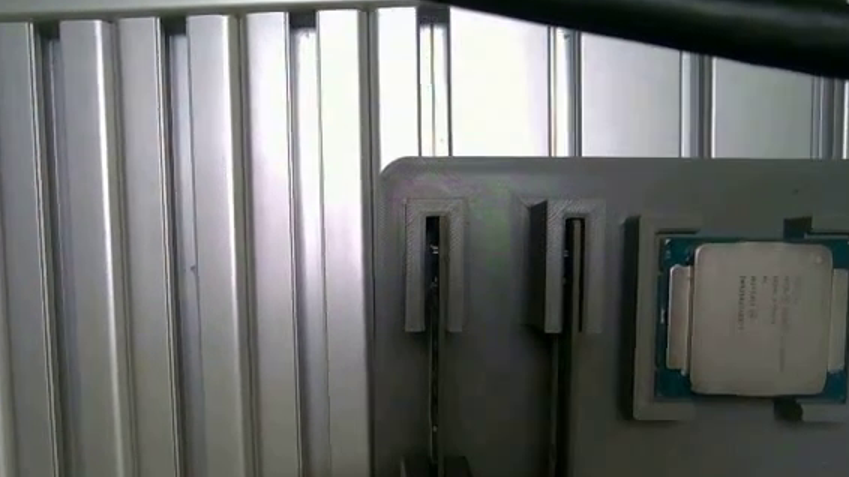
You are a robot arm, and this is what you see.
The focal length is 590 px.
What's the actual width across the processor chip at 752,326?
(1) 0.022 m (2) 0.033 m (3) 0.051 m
(3)
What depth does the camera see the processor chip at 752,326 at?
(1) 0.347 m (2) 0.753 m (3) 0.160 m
(3)
